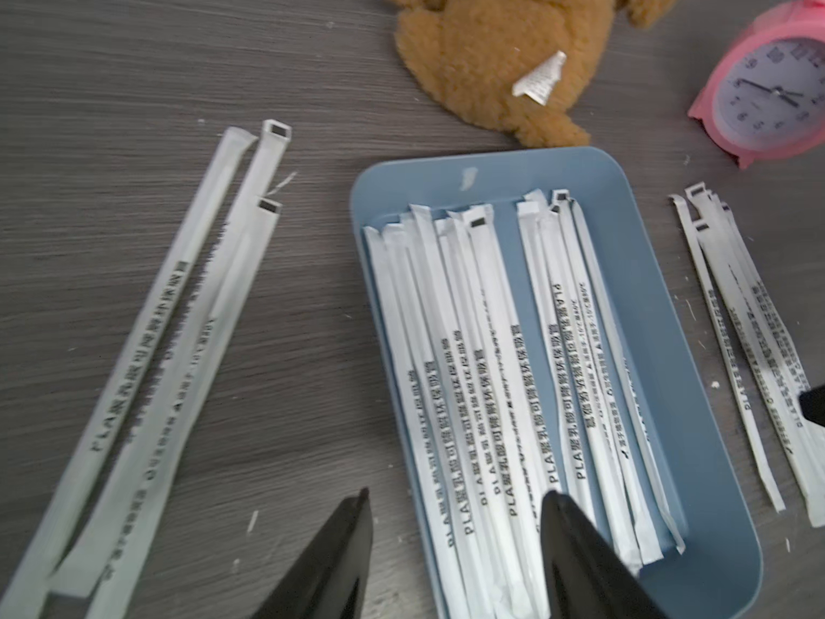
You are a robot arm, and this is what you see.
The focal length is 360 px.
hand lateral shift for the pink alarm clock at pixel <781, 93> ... right by 28.5 cm
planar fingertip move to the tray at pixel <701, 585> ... right by 14.2 cm; down by 13.1 cm
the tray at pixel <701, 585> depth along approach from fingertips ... 5.5 cm
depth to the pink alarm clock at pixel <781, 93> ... 30.9 cm
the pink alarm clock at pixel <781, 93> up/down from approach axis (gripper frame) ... up by 10.6 cm
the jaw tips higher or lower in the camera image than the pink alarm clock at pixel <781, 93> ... lower
